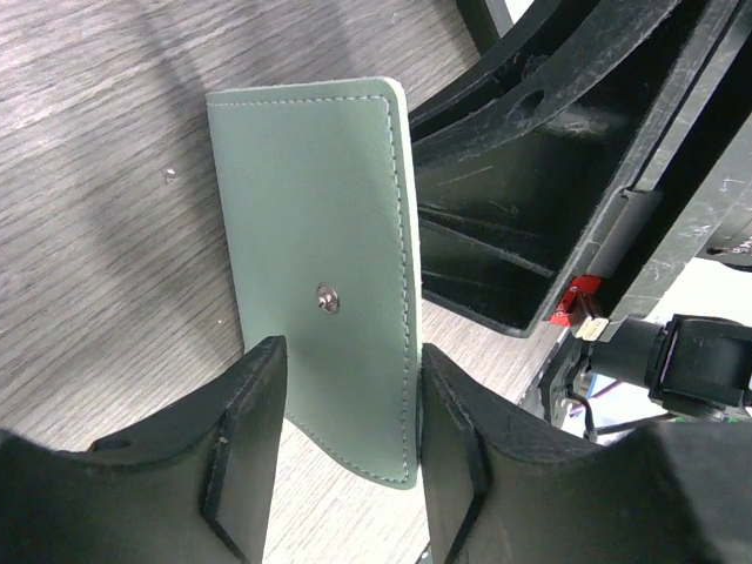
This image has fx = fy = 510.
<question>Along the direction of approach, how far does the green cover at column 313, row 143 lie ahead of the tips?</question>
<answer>approx. 21 millimetres</answer>
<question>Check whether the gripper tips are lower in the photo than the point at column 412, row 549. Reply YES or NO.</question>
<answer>NO</answer>
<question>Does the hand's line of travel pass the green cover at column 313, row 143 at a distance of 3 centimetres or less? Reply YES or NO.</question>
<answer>NO</answer>
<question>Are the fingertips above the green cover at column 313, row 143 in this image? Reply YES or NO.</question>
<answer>NO</answer>
